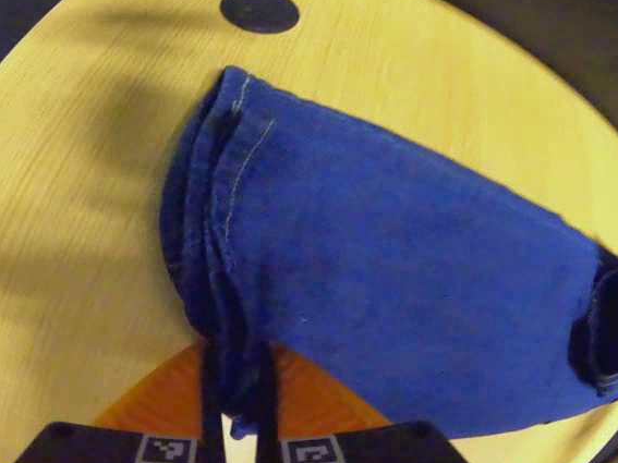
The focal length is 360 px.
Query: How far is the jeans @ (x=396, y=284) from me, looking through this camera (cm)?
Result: about 16.1 cm
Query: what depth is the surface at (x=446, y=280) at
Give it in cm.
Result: about 17.0 cm
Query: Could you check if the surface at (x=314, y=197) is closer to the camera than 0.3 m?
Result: yes
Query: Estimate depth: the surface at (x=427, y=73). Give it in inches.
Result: about 7.5 in
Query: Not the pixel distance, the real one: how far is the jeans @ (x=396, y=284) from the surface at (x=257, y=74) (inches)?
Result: about 5.3 in
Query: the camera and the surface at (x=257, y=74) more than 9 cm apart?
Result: yes
